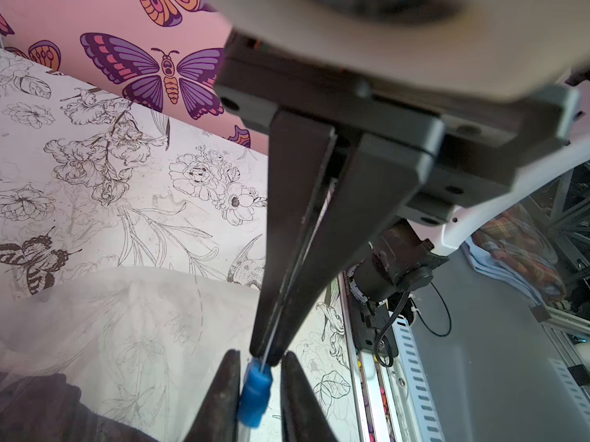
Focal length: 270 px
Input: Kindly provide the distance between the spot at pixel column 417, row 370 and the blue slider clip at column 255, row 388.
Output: I get 421 millimetres.
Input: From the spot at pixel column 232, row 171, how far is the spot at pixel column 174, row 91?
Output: 213 millimetres
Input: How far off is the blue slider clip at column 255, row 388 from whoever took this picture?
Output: It's roughly 88 millimetres from the lens.
